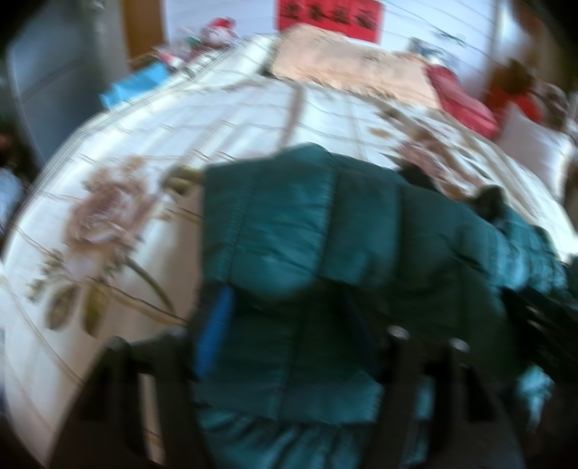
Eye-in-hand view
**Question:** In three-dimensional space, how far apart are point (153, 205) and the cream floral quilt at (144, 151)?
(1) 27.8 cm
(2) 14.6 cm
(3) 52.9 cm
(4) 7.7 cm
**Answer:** (2) 14.6 cm

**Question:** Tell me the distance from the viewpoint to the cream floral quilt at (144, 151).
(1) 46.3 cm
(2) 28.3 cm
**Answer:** (2) 28.3 cm

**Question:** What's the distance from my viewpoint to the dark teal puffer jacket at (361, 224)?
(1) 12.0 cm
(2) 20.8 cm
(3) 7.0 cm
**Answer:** (1) 12.0 cm

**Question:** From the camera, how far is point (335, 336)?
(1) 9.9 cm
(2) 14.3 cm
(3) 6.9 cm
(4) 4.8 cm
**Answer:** (1) 9.9 cm

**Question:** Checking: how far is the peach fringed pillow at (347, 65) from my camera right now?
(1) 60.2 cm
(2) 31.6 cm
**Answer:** (1) 60.2 cm

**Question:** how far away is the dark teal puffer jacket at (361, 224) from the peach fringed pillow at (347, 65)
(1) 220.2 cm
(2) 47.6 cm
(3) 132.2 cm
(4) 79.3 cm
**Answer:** (4) 79.3 cm

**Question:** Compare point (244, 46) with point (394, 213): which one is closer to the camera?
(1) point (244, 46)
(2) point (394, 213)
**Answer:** (2) point (394, 213)

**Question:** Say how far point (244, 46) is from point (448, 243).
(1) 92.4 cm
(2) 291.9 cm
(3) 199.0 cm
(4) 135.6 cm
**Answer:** (1) 92.4 cm

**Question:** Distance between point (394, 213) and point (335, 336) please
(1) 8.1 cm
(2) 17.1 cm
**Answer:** (1) 8.1 cm

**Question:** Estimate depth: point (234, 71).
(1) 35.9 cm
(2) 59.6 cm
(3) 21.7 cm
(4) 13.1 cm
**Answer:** (2) 59.6 cm

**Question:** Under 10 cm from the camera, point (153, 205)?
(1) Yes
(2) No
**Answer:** (2) No

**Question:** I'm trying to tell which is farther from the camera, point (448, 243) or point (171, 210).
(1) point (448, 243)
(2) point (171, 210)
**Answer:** (2) point (171, 210)

